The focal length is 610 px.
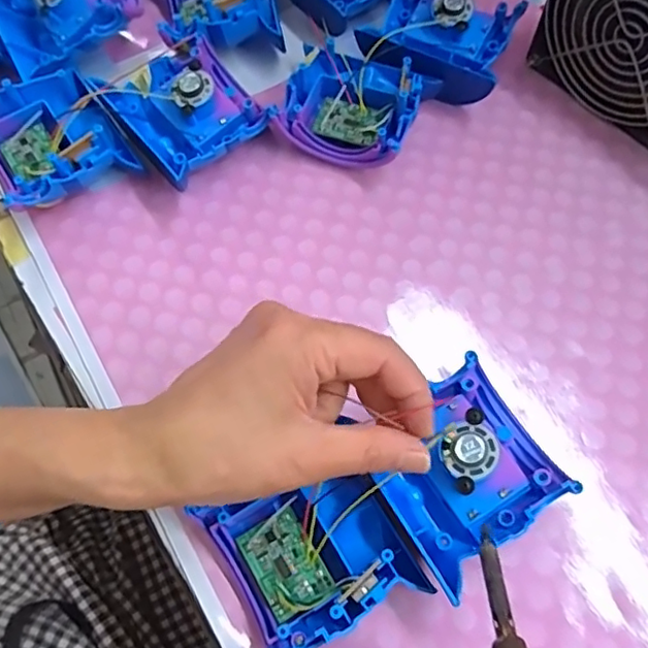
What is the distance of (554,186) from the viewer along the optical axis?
0.390 meters

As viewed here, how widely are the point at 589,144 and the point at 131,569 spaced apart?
0.432 metres

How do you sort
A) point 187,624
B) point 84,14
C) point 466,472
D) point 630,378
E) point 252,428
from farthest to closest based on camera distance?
point 187,624 → point 84,14 → point 630,378 → point 466,472 → point 252,428

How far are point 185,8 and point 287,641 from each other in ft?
1.339

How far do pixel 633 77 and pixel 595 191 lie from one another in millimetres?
70

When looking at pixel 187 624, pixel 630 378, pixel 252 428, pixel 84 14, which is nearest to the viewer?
pixel 252 428

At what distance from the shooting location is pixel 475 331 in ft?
1.151

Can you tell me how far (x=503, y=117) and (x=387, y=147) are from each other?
9.9 centimetres

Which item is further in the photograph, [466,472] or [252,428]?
[466,472]

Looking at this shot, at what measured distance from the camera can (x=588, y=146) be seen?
0.405 m

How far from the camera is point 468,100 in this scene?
40.3 cm

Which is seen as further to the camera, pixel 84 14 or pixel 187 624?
pixel 187 624

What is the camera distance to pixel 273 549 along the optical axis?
28.5 centimetres

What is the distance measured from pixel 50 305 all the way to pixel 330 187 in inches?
7.27

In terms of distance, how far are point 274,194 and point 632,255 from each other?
22.1 cm

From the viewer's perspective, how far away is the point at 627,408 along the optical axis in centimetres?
32.8

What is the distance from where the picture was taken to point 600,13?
36.6cm

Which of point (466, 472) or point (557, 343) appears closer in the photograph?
point (466, 472)

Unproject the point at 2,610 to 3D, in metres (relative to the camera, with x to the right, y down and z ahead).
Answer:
(-0.201, 0.179, 0.383)

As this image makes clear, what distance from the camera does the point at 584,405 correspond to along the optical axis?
33.0 cm

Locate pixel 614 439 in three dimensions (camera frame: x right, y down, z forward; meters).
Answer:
(0.152, 0.060, 0.321)

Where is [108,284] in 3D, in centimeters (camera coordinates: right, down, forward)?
(-12.6, -2.3, 36.0)

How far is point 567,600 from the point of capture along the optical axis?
291 mm
